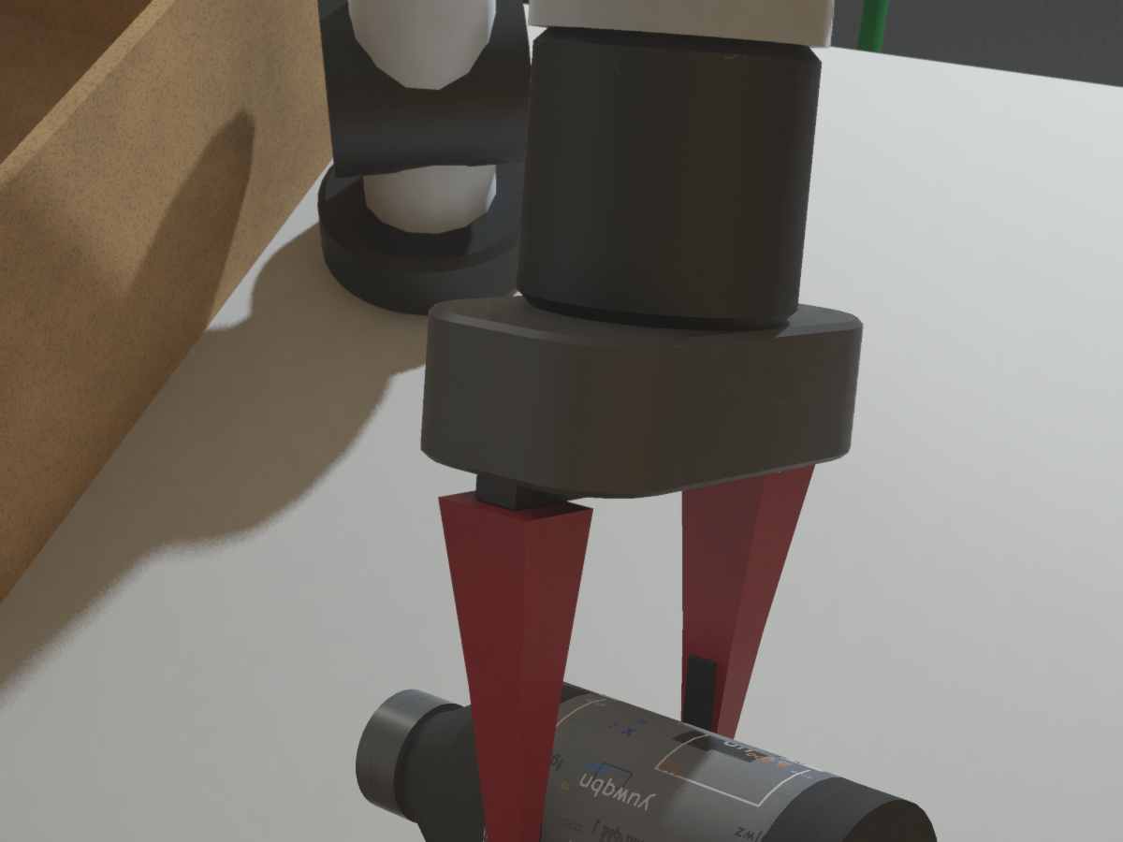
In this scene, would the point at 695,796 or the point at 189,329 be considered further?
the point at 189,329

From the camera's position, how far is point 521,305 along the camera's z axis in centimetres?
39.7

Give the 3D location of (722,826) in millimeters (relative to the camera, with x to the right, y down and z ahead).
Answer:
(32, 81, 381)

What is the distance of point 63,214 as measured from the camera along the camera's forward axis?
73.5cm

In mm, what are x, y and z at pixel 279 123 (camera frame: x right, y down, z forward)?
(-133, -140, 896)

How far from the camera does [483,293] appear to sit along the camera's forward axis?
88.5 cm

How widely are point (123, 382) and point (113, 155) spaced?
10.9cm

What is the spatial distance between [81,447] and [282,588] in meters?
0.107

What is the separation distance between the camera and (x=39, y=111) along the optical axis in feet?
3.234

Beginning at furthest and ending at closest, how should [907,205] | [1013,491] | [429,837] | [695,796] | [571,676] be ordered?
[907,205]
[1013,491]
[571,676]
[429,837]
[695,796]

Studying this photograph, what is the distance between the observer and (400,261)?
867mm

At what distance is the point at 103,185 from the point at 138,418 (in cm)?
12.7

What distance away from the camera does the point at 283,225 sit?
933 mm

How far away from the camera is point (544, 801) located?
39.7 cm

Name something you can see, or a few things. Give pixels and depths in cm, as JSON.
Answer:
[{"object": "bottle", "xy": [620, 780], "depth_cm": 39.8}]

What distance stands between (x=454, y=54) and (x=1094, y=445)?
0.328m

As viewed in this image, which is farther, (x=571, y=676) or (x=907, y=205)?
(x=907, y=205)

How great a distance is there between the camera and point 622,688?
751mm
